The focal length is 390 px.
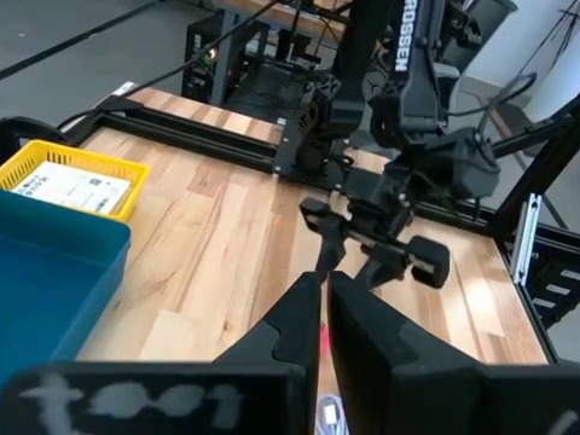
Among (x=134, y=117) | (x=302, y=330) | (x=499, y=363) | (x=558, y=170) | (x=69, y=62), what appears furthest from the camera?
(x=69, y=62)

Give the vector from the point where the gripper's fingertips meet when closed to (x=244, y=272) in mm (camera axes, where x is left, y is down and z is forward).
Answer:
(68, 50, 391)

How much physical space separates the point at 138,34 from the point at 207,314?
3609mm

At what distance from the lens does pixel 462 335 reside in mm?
516

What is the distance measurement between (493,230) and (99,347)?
0.661m

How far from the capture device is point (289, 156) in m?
0.707

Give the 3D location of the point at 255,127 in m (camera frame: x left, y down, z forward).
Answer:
(0.069, -0.181, 0.792)

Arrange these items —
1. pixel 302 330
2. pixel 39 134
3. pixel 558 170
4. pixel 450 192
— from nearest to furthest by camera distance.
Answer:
pixel 302 330 < pixel 450 192 < pixel 39 134 < pixel 558 170

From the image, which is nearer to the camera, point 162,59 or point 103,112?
point 103,112

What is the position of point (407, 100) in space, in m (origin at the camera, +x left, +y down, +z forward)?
(-0.133, -0.131, 0.441)

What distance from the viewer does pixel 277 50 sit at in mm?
3016

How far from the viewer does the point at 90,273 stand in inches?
17.28

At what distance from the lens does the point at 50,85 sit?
7.760ft

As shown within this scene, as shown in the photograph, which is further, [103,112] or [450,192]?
[103,112]

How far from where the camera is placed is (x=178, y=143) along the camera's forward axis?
67.7 centimetres

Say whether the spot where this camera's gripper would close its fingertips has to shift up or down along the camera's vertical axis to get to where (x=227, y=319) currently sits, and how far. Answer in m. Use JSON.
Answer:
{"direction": "down", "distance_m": 0.095}

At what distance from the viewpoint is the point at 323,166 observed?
0.678 meters

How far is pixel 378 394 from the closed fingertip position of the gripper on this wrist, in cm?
4.6

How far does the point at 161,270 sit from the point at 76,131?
0.298 meters

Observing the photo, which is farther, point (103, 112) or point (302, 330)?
point (103, 112)

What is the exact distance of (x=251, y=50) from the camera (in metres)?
3.046

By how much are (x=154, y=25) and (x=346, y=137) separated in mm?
3691

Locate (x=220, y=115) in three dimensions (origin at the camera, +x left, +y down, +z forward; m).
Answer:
(0.140, -0.207, 0.796)

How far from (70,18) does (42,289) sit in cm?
367.4

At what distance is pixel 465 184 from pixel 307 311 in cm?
36.0

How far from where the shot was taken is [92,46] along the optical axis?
2.949 m

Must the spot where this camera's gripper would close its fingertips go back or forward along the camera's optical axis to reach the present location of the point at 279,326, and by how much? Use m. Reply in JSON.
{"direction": "back", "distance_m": 0.037}
